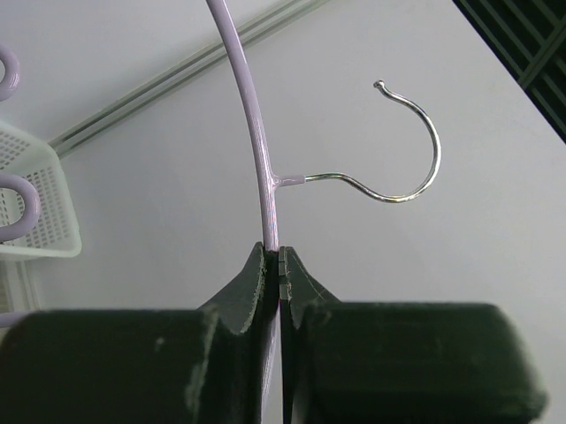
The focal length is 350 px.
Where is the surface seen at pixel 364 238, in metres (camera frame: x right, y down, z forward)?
(0.133, 0.041, 0.573)

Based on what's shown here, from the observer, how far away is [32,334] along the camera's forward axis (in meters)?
0.032

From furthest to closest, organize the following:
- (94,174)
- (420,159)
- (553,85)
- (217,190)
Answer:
1. (553,85)
2. (94,174)
3. (217,190)
4. (420,159)

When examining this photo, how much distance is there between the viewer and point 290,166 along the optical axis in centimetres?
63.0

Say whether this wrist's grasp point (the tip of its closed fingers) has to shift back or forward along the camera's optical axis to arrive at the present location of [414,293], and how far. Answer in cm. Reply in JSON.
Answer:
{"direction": "forward", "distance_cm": 38.6}

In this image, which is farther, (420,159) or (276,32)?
(276,32)

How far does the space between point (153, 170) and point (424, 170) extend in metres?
0.512

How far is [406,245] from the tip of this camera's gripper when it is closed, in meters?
0.453

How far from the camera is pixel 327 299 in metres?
0.091

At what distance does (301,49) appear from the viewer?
0.674 metres

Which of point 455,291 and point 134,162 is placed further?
point 134,162

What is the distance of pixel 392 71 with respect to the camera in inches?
24.53

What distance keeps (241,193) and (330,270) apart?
214 millimetres

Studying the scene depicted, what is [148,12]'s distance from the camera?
0.580m

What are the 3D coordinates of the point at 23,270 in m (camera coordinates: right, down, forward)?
(-0.506, 0.110, 0.667)

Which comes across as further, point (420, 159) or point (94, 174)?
point (94, 174)

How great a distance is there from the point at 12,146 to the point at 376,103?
70.3cm

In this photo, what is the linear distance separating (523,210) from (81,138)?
844 mm

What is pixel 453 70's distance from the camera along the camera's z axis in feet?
1.963

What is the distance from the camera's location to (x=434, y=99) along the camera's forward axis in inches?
23.44

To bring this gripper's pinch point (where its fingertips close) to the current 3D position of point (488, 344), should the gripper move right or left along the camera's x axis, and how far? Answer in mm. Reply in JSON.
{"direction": "right", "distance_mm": 22}

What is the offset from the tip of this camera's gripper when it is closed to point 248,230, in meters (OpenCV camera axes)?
(-0.059, 0.011, 0.476)

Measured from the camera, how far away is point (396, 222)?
567 mm

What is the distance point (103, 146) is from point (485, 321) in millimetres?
827

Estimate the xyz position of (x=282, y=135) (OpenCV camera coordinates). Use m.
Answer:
(-0.002, -0.146, 0.645)

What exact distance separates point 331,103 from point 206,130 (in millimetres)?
249

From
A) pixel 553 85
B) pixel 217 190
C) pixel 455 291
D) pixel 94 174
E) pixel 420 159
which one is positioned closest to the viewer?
pixel 455 291
